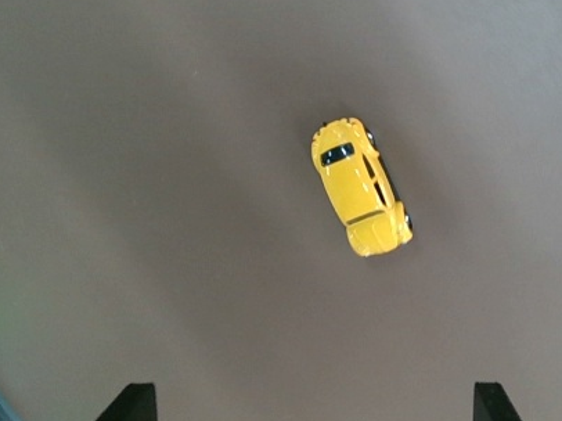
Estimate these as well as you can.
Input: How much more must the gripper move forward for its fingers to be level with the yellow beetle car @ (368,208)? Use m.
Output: Around 0.224 m forward.
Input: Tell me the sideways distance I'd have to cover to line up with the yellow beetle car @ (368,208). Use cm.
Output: From here, 2.3 cm to the right.
